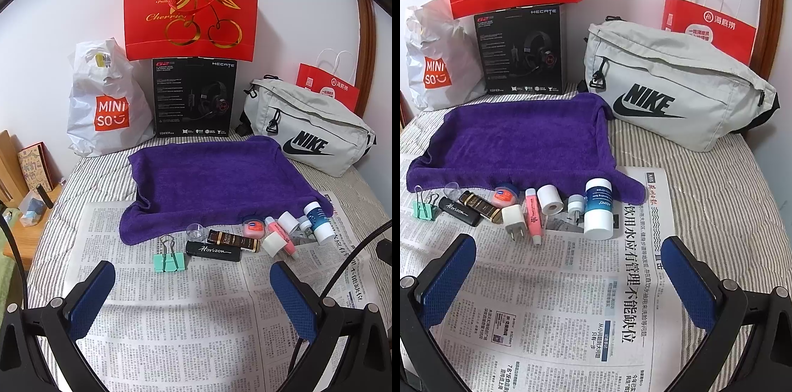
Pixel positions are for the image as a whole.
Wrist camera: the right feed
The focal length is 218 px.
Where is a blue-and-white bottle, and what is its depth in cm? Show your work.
Position in the image: (597, 209)
Edges: (598, 178), (598, 240)
Size in pixels = 240 - 178 = 62 px
Real size ≈ 8.1 cm
Distance from the camera = focal length * real size / size in pixels = 218 * 8.1 / 62 = 28.5 cm
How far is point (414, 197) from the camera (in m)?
0.317
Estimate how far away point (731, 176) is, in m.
0.333
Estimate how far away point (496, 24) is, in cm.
39.9
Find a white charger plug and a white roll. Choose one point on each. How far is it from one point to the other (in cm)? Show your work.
White charger plug: at (514, 221), depth ≈ 26.2 cm
White roll: at (550, 198), depth ≈ 28.2 cm
Gap in the image plane ≈ 5.0 cm
Depth gap = 28.2 - 26.2 = 2.0 cm
Distance = sqrt(gap in the image plane^2 + depth gap^2) = sqrt(5.0^2 + 2.0^2) = 5.4 cm
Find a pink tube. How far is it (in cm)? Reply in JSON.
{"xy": [533, 216], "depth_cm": 28.1}
